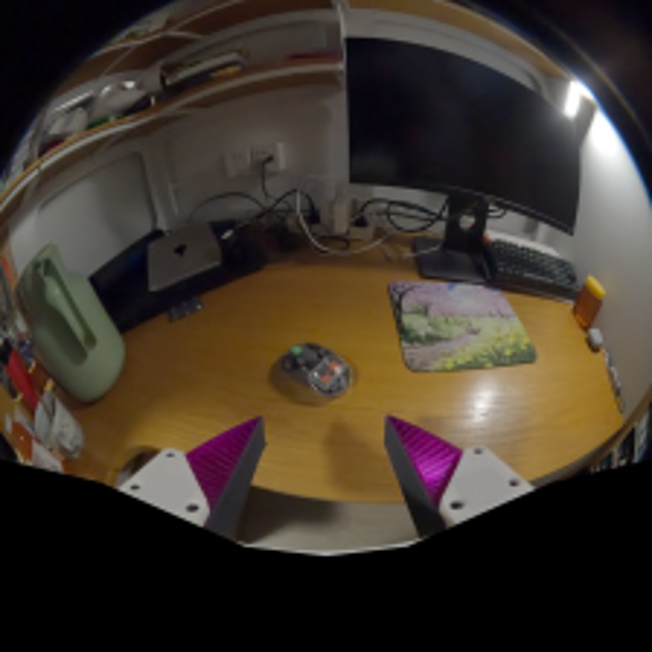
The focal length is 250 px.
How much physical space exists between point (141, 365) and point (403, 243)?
65.2cm

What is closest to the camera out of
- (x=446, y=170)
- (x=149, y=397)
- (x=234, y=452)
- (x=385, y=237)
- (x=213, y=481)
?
(x=213, y=481)

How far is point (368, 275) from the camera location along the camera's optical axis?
51.3 cm

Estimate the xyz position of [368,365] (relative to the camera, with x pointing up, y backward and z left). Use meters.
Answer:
(-0.056, -0.352, -0.059)

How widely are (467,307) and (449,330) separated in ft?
0.278

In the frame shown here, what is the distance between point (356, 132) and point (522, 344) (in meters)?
0.474

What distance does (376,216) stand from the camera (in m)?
0.653

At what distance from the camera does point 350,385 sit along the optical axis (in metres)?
0.325

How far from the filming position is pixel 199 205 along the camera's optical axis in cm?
71.6

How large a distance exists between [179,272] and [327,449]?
456 millimetres

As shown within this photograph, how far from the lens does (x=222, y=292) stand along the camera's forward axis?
1.605ft

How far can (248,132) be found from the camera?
54.6 cm

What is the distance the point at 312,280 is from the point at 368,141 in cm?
29.3

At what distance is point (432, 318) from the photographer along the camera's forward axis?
0.410 meters

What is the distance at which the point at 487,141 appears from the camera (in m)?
0.290

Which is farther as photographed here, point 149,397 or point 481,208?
point 481,208

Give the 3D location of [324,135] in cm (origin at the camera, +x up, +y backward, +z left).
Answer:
(51.0, -54.3, 0.5)

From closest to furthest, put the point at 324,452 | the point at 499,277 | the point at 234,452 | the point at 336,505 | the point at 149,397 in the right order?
the point at 234,452 → the point at 324,452 → the point at 149,397 → the point at 499,277 → the point at 336,505

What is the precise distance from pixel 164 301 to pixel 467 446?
0.571 metres

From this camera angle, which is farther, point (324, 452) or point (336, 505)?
point (336, 505)

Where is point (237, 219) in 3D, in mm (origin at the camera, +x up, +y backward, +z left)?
(339, -737, 287)

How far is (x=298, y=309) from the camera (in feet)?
1.449

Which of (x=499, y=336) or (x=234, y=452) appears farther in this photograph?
(x=499, y=336)
